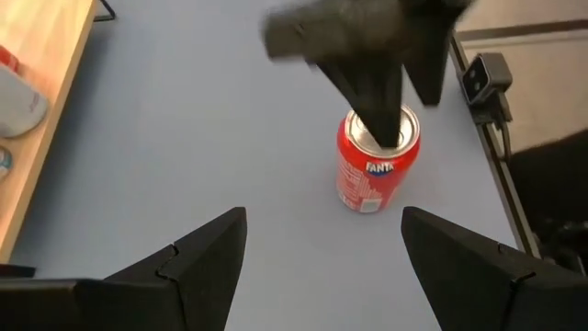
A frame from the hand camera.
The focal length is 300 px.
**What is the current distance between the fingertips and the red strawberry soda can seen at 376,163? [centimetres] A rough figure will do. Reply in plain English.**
The red strawberry soda can seen at 376,163 sits 12 centimetres from the gripper's fingertips.

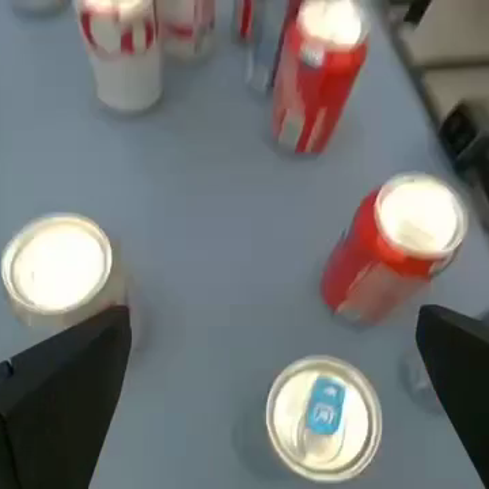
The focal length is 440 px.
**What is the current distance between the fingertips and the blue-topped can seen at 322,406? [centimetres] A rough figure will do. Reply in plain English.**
The blue-topped can seen at 322,406 sits 9 centimetres from the gripper's fingertips.

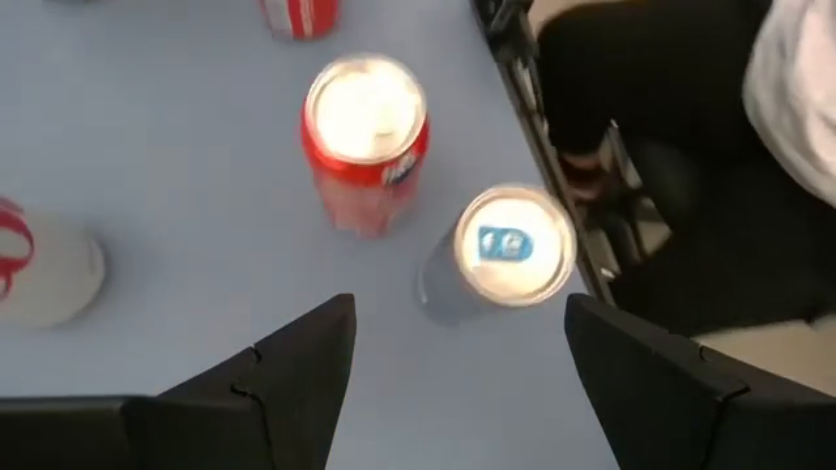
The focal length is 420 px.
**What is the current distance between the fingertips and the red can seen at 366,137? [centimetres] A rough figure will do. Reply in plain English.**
The red can seen at 366,137 sits 10 centimetres from the gripper's fingertips.

